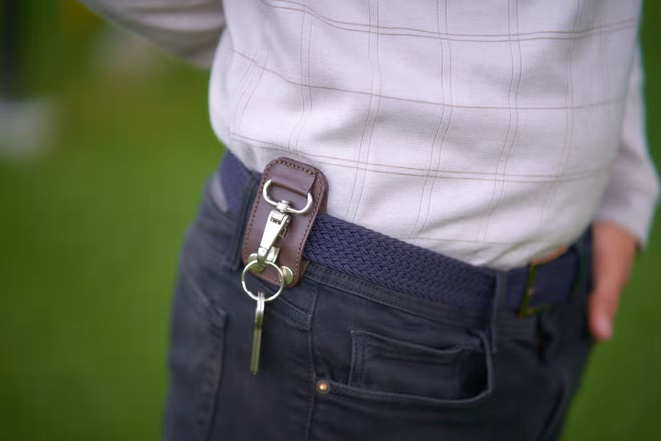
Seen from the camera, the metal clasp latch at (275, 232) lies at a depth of 60.1 centimeters.
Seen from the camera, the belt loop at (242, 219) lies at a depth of 63.1 centimeters.
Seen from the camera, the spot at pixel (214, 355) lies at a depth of 66.5 centimeters.
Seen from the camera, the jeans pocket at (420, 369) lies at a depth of 62.3 centimeters.
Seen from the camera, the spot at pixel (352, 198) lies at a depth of 60.6 centimeters.
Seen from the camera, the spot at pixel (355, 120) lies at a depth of 59.7 centimeters.
